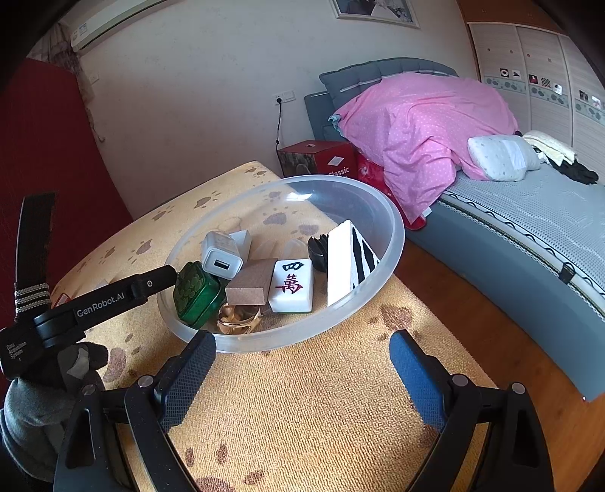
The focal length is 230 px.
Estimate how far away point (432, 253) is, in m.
1.085
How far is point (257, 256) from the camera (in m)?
0.234
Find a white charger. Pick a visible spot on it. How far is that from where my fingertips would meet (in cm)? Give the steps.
Where the fingertips would meet: pixel (305, 331), depth ≈ 12.9 cm
White charger: pixel (221, 260), depth ≈ 17.3 cm
Ahead = object depth − fingertip depth = 17.3 − 12.9 = 4.4 cm
Right of the fingertips ≈ -6.4 cm
Down from the fingertips ≈ -4.1 cm
Straight-line distance = √(ahead² + right² + down²) = √(4.4² + (-6.4)² + (-4.1)²) = 8.8 cm
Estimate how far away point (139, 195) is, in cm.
137.4
